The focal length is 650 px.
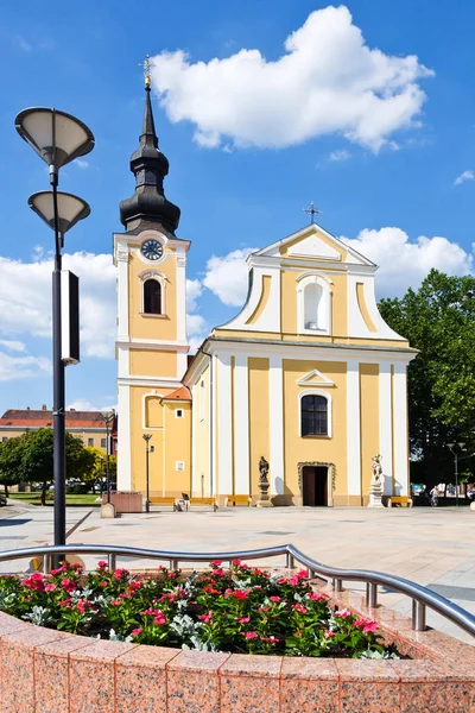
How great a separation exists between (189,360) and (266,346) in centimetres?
1580

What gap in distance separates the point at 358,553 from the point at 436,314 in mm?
35625

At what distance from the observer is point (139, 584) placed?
5.42 metres

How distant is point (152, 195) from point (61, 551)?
41.2 meters

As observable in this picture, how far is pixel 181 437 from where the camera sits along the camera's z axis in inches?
1640

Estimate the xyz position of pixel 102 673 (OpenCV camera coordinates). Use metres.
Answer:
(-0.69, 1.61, 3.33)

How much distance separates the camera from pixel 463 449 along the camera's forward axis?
40.3 metres

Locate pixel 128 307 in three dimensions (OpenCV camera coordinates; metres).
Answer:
(-7.08, -3.21, 42.59)

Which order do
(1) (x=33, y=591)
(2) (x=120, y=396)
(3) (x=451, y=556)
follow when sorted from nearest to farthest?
(1) (x=33, y=591) < (3) (x=451, y=556) < (2) (x=120, y=396)

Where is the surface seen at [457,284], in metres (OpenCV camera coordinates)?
(15.01, -4.90, 44.53)

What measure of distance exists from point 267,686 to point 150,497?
38157mm

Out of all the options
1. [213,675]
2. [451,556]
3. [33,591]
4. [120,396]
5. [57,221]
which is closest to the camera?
[213,675]

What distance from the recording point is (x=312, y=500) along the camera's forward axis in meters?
34.1

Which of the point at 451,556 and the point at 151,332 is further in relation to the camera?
the point at 151,332

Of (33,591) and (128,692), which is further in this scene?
(33,591)

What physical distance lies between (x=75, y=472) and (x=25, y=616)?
2045 inches

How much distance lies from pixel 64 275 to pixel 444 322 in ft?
126

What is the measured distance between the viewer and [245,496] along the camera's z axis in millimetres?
32094

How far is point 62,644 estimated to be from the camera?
357cm

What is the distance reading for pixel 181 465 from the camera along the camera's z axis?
41.3 meters

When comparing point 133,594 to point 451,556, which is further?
point 451,556

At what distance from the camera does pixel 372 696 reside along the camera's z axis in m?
3.09

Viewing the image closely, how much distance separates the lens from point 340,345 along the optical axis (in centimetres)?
3475
